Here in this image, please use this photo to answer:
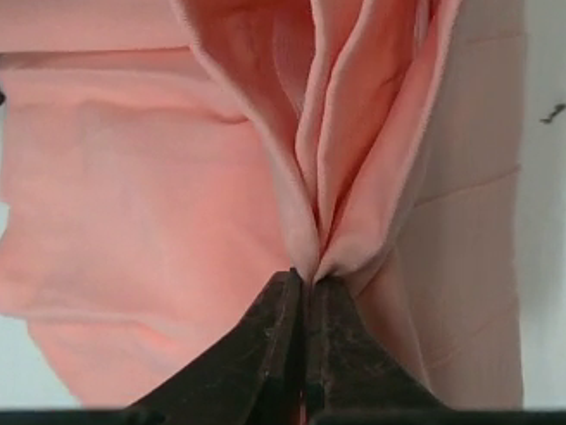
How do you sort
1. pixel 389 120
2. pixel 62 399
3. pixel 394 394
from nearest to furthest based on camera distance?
pixel 394 394
pixel 389 120
pixel 62 399

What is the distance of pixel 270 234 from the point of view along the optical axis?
26.9cm

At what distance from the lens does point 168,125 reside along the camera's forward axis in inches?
11.37

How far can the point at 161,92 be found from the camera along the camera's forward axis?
288 millimetres

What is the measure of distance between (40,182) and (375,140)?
22.1cm

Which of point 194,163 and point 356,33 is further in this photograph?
point 194,163

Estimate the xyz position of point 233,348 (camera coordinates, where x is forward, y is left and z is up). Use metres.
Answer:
(0.099, 0.007, -0.020)

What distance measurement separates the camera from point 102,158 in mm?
301

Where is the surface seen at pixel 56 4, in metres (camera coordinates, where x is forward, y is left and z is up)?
(0.302, 0.099, 0.091)

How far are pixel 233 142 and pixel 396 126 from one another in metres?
0.145

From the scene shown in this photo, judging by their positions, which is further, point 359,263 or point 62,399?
point 62,399

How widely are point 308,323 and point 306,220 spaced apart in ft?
0.088

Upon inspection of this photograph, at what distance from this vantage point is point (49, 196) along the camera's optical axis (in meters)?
0.318

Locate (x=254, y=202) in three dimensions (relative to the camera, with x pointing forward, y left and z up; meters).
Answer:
(0.273, 0.011, 0.004)

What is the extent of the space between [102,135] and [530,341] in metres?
0.210

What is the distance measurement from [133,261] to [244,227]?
0.054 metres

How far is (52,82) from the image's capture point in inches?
12.11

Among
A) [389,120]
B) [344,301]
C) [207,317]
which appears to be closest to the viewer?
[344,301]

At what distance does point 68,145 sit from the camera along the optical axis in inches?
12.19

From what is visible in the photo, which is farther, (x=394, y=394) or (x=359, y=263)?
(x=359, y=263)

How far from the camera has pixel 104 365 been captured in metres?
0.311

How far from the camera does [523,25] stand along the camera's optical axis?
0.263 m

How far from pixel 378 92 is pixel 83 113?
195 millimetres
